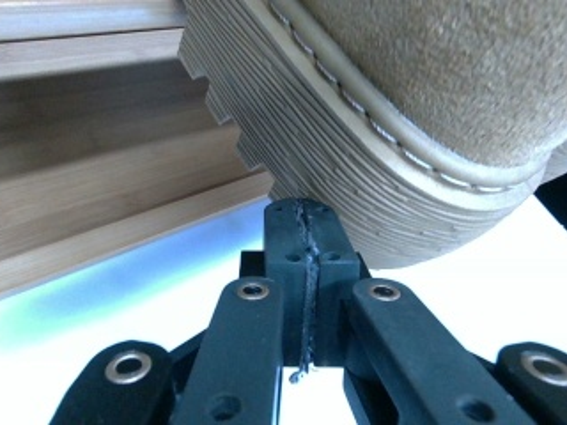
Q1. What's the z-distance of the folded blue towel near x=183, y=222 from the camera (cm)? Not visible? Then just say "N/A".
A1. N/A

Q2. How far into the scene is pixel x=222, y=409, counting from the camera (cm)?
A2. 4.9

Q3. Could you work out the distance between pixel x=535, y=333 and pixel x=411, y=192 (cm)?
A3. 37.1

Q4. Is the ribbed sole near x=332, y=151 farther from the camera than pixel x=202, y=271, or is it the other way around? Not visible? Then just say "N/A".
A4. pixel x=202, y=271

